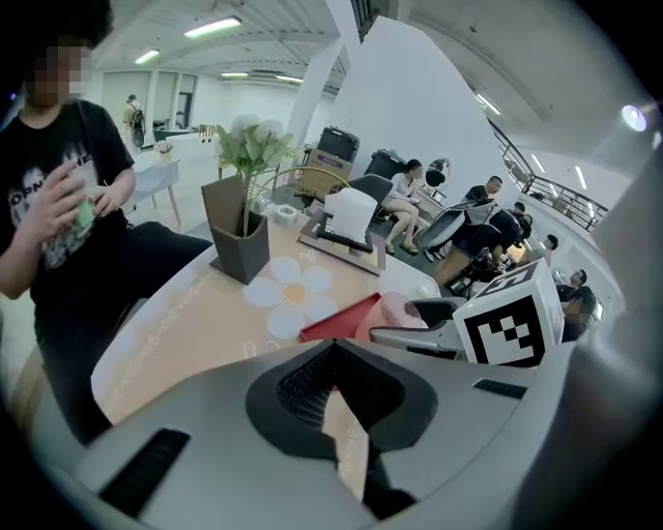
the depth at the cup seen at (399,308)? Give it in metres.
0.206 metres
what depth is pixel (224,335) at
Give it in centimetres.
18.8 centimetres
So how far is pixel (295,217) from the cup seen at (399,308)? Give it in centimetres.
35.3 centimetres
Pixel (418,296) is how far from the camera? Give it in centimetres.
33.2 centimetres
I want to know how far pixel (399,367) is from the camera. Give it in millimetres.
65 millimetres
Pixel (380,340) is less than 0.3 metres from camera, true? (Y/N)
Y
